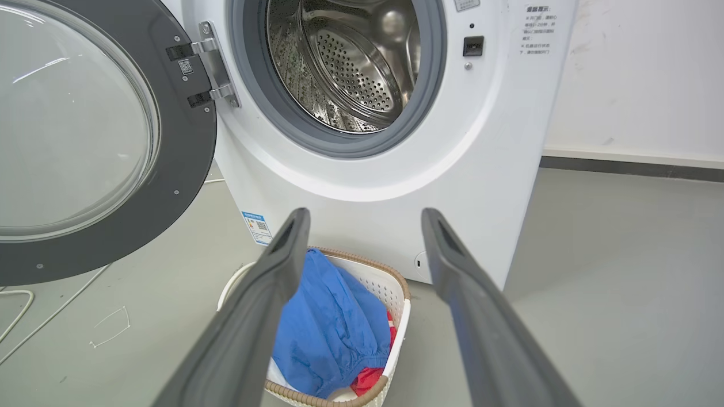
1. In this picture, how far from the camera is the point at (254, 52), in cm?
about 47.5 cm
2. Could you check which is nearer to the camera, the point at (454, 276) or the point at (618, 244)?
the point at (454, 276)
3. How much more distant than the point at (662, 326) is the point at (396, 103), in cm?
about 28.6 cm
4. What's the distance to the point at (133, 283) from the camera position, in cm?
about 76.2 cm
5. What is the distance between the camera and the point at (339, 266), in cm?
about 55.3 cm
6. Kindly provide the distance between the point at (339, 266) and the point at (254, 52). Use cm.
about 41.1 cm
